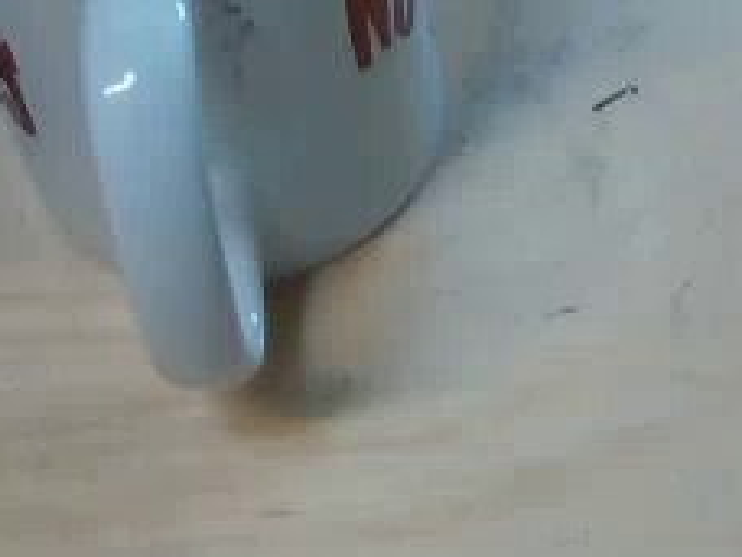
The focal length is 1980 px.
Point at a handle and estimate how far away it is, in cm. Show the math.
Position in the image: (174, 210)
Edges: (99, 178), (207, 151)
Apparent span = √((207 − 99)² + (178 − 151)²) = 111 px
Actual span ≈ 1.6 cm
Distance from the camera = focal length × actual span / apparent span = 1980 × 1.6 / 111 = 28.5 cm
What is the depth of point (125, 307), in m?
0.36
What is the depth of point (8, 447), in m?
0.35
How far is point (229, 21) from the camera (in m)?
0.31
